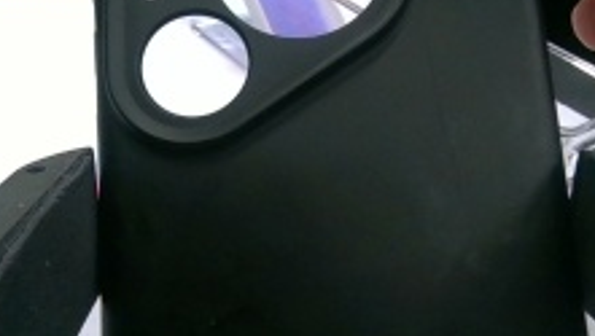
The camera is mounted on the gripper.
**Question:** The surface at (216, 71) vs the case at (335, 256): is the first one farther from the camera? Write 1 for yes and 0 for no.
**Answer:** 1

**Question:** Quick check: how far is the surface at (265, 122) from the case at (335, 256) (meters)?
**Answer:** roughly 0.022 m

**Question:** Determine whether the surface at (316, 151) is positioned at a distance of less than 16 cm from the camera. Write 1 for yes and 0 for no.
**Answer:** 1

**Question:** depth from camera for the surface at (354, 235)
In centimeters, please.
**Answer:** roughly 8.7 cm

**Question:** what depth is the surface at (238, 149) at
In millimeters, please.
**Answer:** roughly 86 mm

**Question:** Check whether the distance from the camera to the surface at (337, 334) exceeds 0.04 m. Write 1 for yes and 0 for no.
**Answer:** 1

